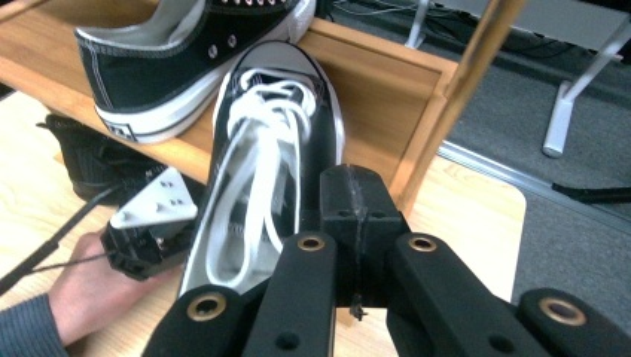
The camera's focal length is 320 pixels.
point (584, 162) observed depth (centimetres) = 127.1
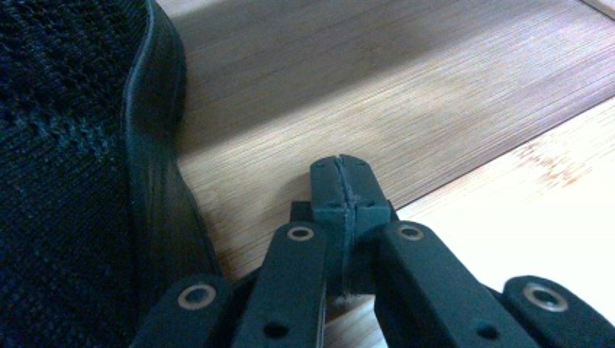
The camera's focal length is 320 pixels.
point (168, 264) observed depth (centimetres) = 7.7
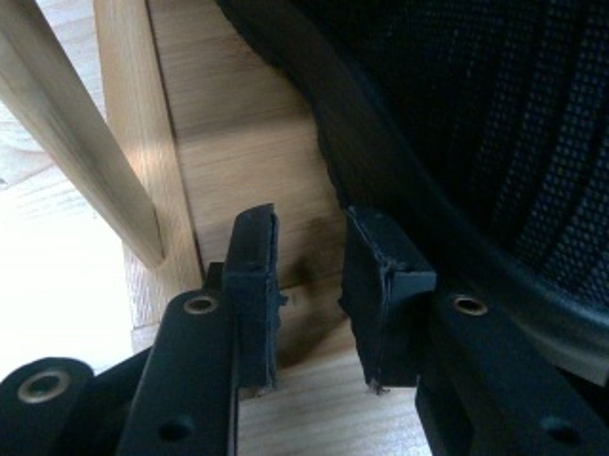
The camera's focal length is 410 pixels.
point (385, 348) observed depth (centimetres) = 7.6
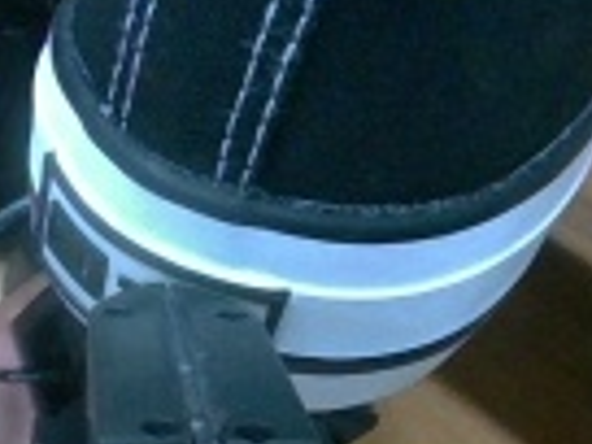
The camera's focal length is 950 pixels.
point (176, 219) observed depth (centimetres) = 15.8
